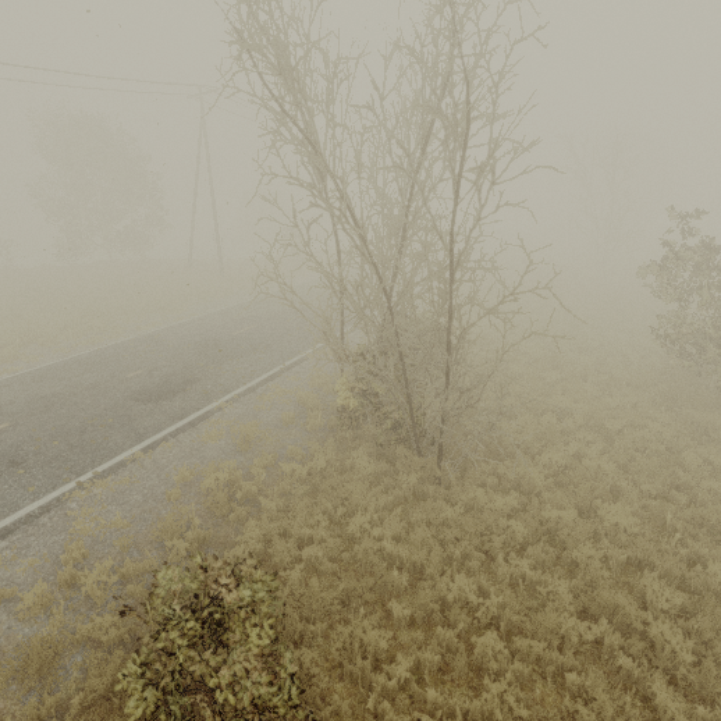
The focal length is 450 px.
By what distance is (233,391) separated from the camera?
13.5m

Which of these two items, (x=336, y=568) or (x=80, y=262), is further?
(x=80, y=262)

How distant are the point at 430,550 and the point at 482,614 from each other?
147cm

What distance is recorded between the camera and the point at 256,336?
1822 cm

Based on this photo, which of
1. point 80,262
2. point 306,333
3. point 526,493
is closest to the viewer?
point 526,493

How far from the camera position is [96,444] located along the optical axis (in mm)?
10462

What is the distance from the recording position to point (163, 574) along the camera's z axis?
5.16 m

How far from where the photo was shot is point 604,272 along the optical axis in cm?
3484

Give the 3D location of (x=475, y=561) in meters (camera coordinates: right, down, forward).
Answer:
(1.93, 3.44, 8.02)

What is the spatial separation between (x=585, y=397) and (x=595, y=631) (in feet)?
28.2

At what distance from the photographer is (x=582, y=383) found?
15.3 m

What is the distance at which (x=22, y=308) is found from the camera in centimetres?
2104

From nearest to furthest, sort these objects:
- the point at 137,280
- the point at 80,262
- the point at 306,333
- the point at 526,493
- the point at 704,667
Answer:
the point at 704,667
the point at 526,493
the point at 306,333
the point at 137,280
the point at 80,262

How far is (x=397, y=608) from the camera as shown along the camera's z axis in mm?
6966

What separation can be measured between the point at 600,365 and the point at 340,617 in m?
13.7

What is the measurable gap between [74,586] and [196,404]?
6.05m

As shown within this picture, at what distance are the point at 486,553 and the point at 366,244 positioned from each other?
614 cm

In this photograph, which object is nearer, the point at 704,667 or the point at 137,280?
the point at 704,667

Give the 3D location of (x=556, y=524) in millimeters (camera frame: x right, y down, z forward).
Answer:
(3697, 3105, 9006)

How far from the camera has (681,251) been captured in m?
13.6

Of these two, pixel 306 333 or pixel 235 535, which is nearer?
pixel 235 535
